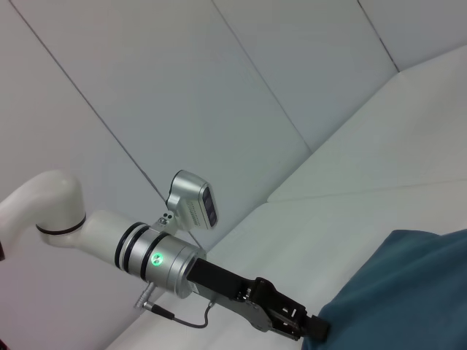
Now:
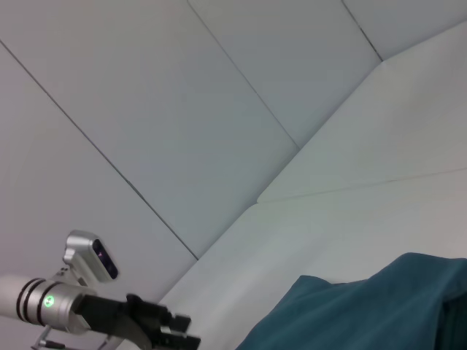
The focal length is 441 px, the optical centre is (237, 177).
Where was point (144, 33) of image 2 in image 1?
[169, 29]
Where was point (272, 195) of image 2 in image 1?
[283, 195]
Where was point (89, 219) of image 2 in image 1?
[103, 205]
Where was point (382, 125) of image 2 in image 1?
[397, 133]
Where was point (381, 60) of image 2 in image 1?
[397, 71]
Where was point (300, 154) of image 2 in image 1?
[312, 158]
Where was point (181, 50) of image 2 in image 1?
[203, 48]
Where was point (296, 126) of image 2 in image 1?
[310, 130]
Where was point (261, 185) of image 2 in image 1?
[272, 185]
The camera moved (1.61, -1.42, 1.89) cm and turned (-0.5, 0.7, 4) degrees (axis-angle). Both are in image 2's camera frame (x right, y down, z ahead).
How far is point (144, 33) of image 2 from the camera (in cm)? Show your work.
In image 1: (169, 29)
Lens distortion: small
With the camera's turn undone = (169, 29) rotated by (0.5, -0.7, -4) degrees = (153, 30)
Shift in x = 153 - 144 = 9 px, too small to triangulate
Estimated depth: about 100.2 cm
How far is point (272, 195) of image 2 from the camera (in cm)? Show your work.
In image 1: (283, 195)
Lens distortion: small
With the camera's turn undone = (283, 195) rotated by (0.5, -0.7, -4) degrees = (279, 188)
Shift in x = 279 - 272 = 7 px, too small to triangulate
Estimated depth: about 100.1 cm
